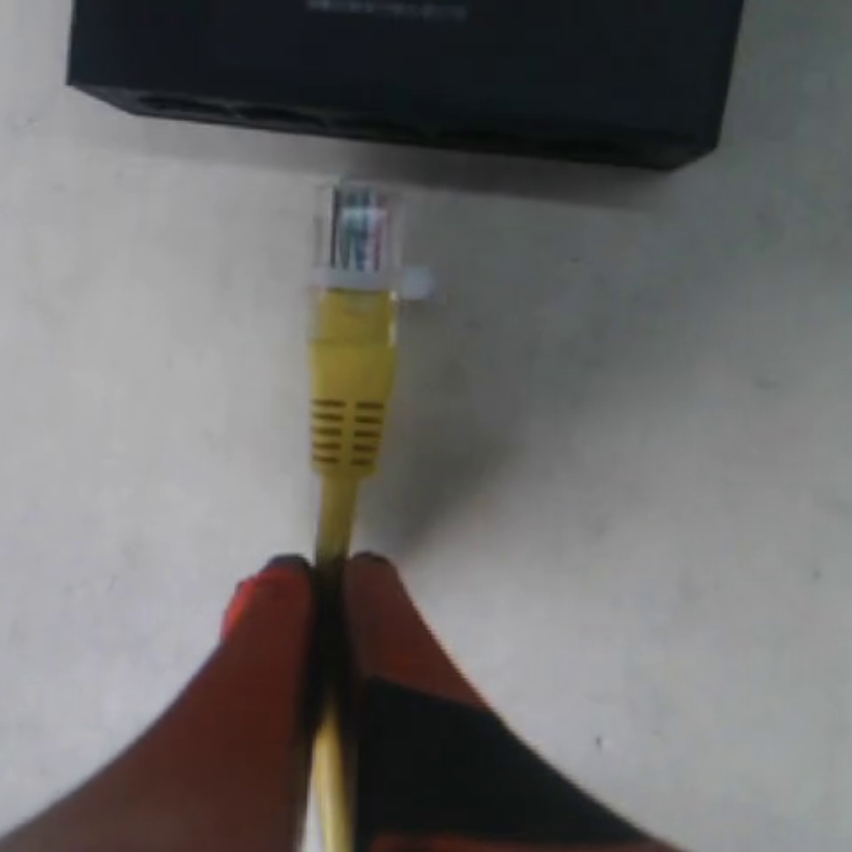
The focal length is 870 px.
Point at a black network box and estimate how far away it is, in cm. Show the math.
Location: (604, 80)
Edges: (71, 84), (728, 84)
Size in the image = 728 - 71 = 657 px
Real size ≈ 7.9 cm
Distance from the camera = focal length * real size / size in the image = 870 * 7.9 / 657 = 10.5 cm
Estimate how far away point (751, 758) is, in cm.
13.2
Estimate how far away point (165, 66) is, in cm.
11.0
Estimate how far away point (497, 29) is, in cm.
10.2
